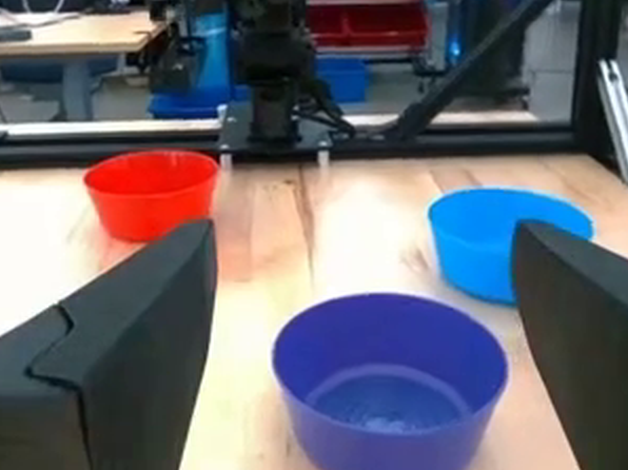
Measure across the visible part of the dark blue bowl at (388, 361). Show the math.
Real span: about 11.3 cm
Opposite edges: (283, 393), (500, 393)
Apparent span = 500 - 283 = 217 px
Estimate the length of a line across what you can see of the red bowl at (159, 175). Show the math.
Real span: about 11.4 cm
Opposite edges: (97, 211), (219, 170)
Apparent span = sqrt((219 - 97)^2 + (211 - 170)^2) = 129 px
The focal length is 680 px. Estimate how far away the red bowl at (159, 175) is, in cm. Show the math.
Depth = focal length * real span / apparent span = 680 * 11.4 / 129 = 60.1 cm
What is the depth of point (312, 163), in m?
0.77
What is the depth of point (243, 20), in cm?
70.2
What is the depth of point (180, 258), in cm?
9.0
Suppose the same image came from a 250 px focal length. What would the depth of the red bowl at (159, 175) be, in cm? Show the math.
Depth = focal length * real span / apparent span = 250 * 11.4 / 129 = 22.1 cm
